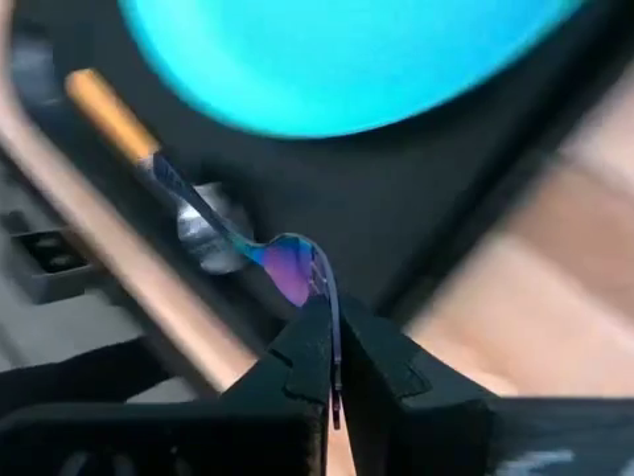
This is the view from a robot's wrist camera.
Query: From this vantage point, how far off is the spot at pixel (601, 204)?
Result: ~18.0 cm.
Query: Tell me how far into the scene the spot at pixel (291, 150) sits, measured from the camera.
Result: ~23.5 cm.
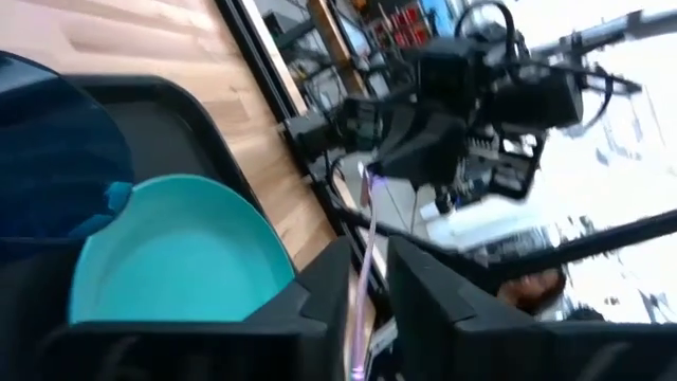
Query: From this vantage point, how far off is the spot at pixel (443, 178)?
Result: ~29.2 cm.
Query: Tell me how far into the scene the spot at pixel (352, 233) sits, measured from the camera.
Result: ~71.0 cm.
